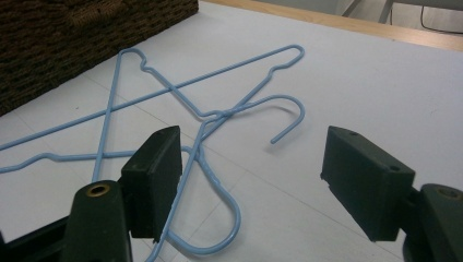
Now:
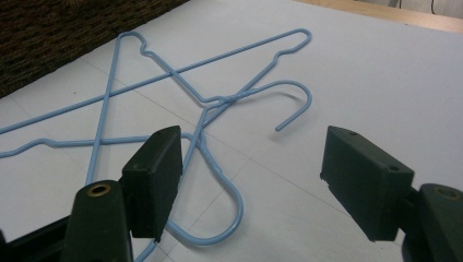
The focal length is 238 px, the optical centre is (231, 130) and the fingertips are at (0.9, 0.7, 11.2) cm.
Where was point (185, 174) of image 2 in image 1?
[184, 185]
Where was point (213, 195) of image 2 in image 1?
[212, 206]
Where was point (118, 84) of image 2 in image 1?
[119, 99]
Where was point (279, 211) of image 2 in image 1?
[275, 220]
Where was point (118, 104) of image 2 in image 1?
[119, 118]
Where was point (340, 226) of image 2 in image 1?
[333, 234]
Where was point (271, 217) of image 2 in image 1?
[267, 227]
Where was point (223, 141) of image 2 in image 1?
[221, 153]
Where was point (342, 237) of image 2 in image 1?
[335, 245]
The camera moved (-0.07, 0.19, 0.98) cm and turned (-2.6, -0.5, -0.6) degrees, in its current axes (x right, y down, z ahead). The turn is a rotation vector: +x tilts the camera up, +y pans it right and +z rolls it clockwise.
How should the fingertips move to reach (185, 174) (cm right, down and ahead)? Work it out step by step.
Same point in image 1: (184, 185)
Lens distortion: small
Without the rotation = (184, 185) rotated by (2.6, 0.5, 0.6) degrees = (186, 173)
Disparity in x = 186 - 185 = 1 px, too small to triangulate
Depth by eye ≈ 19.1 cm
Right of the camera = (x - centre x) · depth / focal length = (185 - 231) · 19.1 / 238 = -3.7 cm
Down from the camera = (y - centre y) · depth / focal length = (174 - 130) · 19.1 / 238 = 3.5 cm
Offset = (right, down, depth) - fingertips = (-3.7, 3.5, 19.1) - (0.9, 0.7, 11.2) = (-4.6, 2.8, 7.9) cm
If I closed now, would that point be between the fingertips? no
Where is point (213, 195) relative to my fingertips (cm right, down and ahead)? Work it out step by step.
Same point in image 1: (212, 206)
Lens distortion: small
Without the rotation = (212, 206) rotated by (2.6, 0.5, 0.6) degrees = (214, 194)
Disparity in x = 214 - 213 = 1 px, too small to triangulate
Depth by eye ≈ 17.7 cm
Right of the camera = (x - centre x) · depth / focal length = (213 - 231) · 17.7 / 238 = -1.3 cm
Down from the camera = (y - centre y) · depth / focal length = (195 - 130) · 17.7 / 238 = 4.8 cm
Offset = (right, down, depth) - fingertips = (-1.3, 4.8, 17.7) - (0.9, 0.7, 11.2) = (-2.2, 4.1, 6.5) cm
If I closed now, would that point be between the fingertips? no
